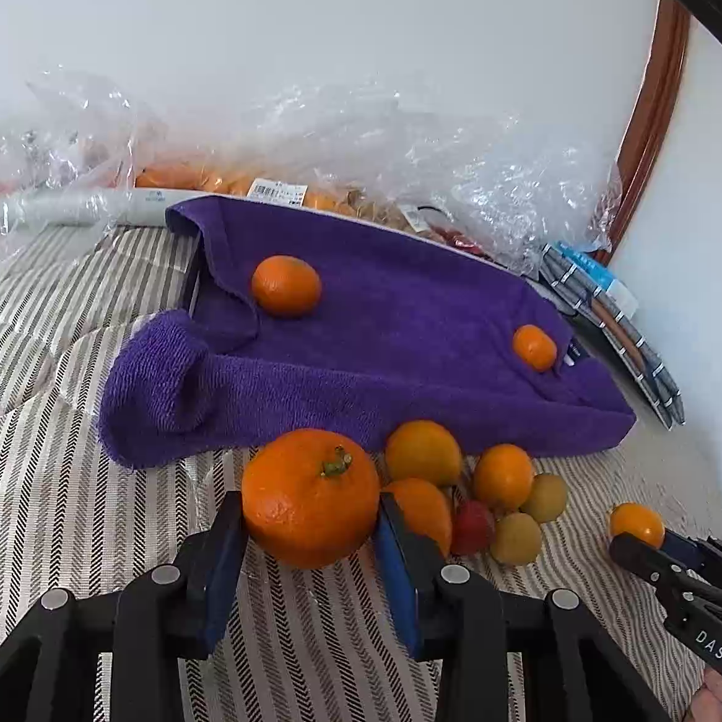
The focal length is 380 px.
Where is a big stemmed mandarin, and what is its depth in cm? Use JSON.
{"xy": [311, 497], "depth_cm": 9.9}
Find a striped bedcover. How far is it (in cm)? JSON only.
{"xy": [6, 471], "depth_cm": 11.5}
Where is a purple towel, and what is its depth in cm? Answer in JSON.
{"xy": [378, 347], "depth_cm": 22.8}
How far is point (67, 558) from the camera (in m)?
0.10
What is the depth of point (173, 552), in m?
0.12
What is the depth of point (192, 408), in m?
0.14
